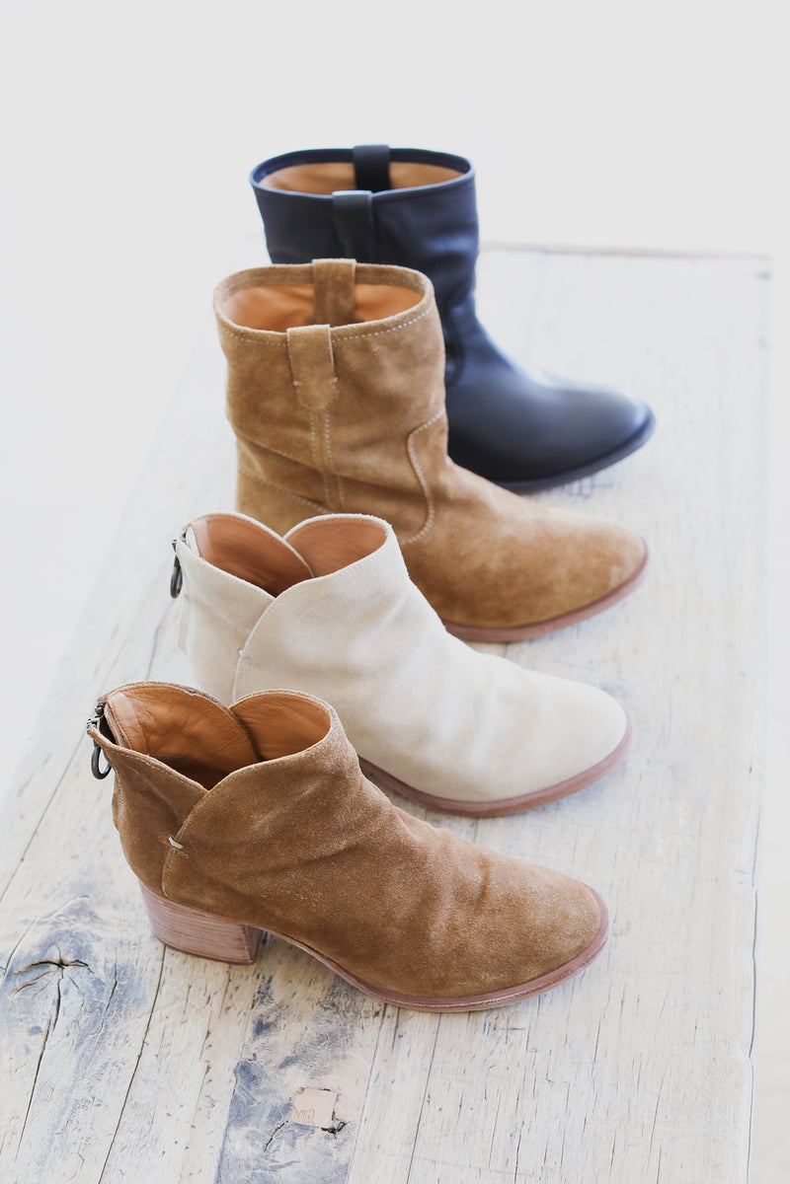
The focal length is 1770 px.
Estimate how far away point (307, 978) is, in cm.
100.4
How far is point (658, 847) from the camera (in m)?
1.06
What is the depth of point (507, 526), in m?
1.18
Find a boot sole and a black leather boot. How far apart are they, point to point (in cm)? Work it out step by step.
Boot sole: at (247, 947), depth ≈ 99.5 cm
Black leather boot: at (445, 248), depth ≈ 118.2 cm
Gap across the image ≈ 44.6 cm
Depth gap = 118.2 - 99.5 = 18.7 cm
Total distance = √(gap across the image² + depth gap²) = √(44.6² + 18.7²) = 48.4 cm
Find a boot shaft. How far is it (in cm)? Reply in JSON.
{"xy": [333, 390], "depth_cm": 107.2}
